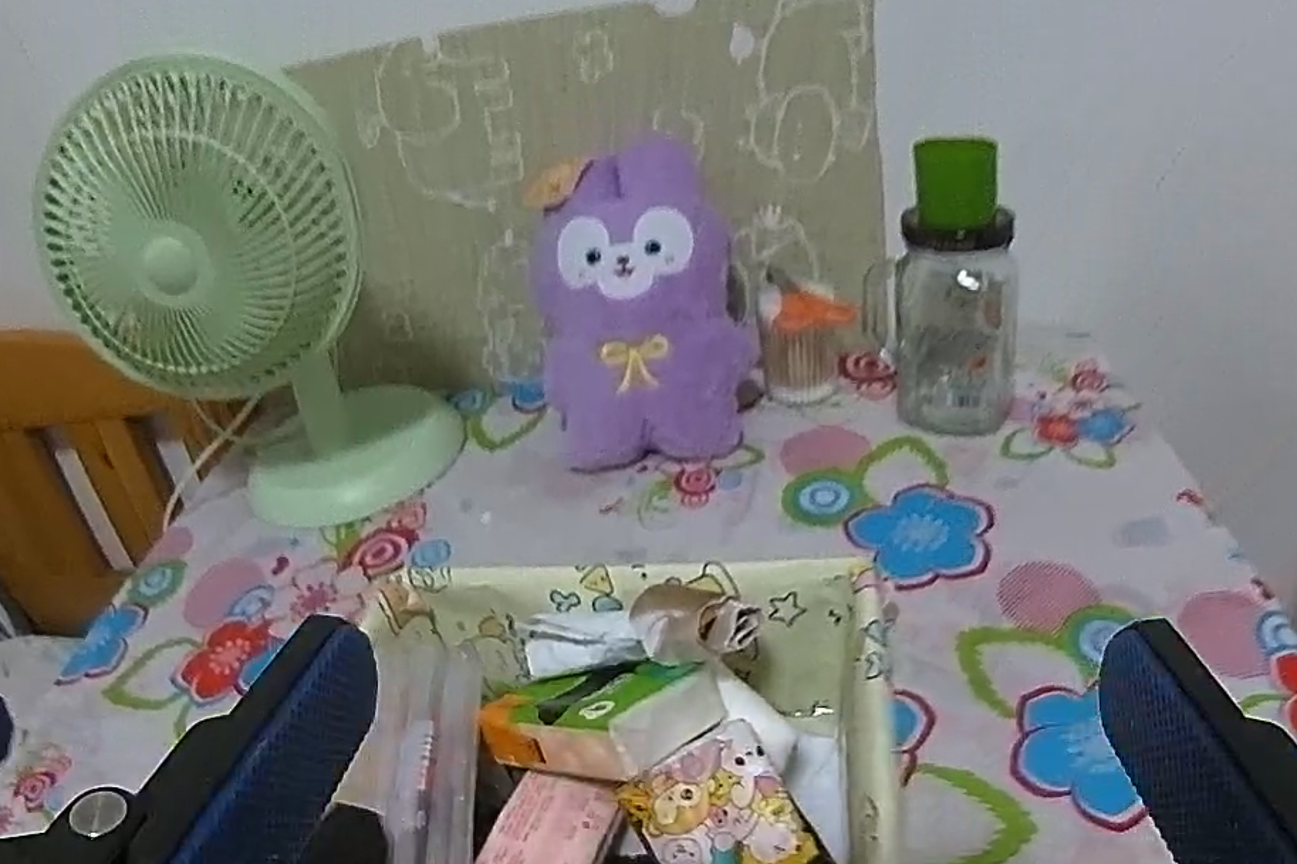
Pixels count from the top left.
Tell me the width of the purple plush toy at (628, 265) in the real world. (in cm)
Approximately 12.3 cm.
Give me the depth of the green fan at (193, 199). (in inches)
Approximately 15.6 in.
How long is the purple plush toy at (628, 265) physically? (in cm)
Approximately 21.0 cm.
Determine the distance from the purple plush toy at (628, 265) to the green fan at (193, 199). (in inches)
Approximately 10.7 in.
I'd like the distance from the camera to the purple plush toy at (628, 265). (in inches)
Approximately 21.8 in.
